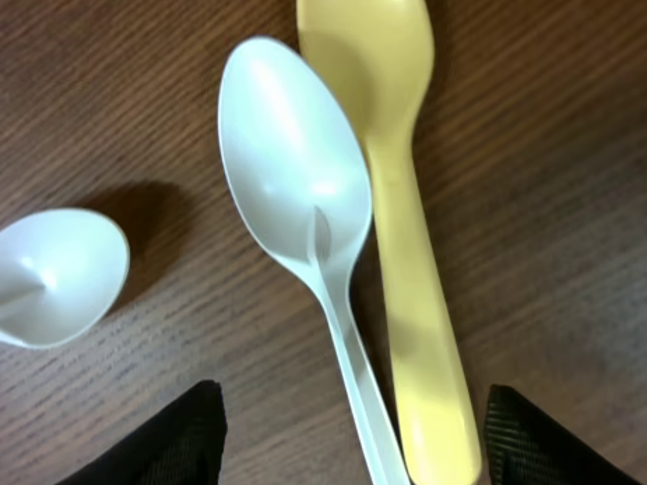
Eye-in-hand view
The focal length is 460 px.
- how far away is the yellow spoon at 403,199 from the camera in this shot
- about 12 centimetres
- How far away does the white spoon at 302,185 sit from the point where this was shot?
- about 12 centimetres
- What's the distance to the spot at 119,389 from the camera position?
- about 15 centimetres
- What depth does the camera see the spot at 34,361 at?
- about 15 centimetres
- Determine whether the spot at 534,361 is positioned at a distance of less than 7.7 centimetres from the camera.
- no
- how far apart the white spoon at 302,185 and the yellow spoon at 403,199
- about 3 centimetres
